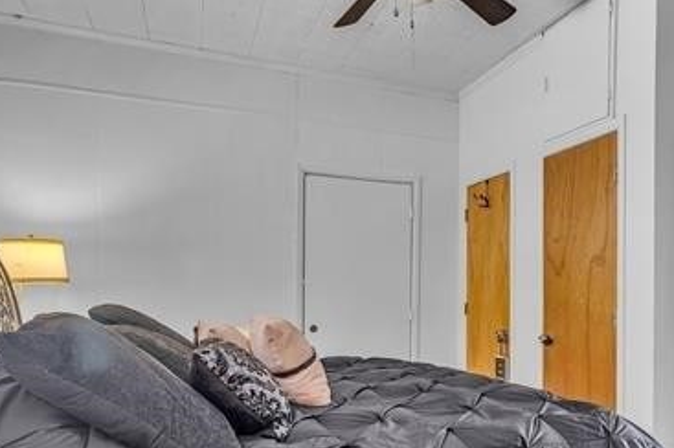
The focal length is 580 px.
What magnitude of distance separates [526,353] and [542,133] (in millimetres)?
1381

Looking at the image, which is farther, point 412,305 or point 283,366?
point 412,305

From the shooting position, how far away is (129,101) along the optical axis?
12.8ft

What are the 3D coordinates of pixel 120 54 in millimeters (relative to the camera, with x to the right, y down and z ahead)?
(-1287, -1017, 3929)

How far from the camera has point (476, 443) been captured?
4.66ft

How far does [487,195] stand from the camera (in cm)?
409

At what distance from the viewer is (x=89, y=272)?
3.75 metres

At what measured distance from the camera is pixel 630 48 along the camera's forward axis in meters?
2.73

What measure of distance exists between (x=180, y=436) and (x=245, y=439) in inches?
13.8

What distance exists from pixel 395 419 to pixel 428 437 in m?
0.21

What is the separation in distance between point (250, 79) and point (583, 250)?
2459 mm

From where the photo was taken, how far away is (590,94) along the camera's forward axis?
3.03 m

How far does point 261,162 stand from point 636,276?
2.53 meters

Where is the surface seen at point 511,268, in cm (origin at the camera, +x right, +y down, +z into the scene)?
(117, 30, 372)

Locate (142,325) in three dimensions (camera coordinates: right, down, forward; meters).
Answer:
(-0.75, 0.41, 2.39)

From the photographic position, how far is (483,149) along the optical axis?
165 inches

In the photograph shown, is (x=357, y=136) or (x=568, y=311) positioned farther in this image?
(x=357, y=136)

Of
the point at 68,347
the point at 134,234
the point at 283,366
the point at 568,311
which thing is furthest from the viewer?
the point at 134,234

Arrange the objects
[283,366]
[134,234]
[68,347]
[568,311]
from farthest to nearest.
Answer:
[134,234]
[568,311]
[283,366]
[68,347]

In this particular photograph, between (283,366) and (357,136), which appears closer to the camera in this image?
(283,366)

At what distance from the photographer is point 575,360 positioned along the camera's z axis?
298 cm

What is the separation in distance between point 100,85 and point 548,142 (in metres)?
2.73

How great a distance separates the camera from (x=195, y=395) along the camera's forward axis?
138cm
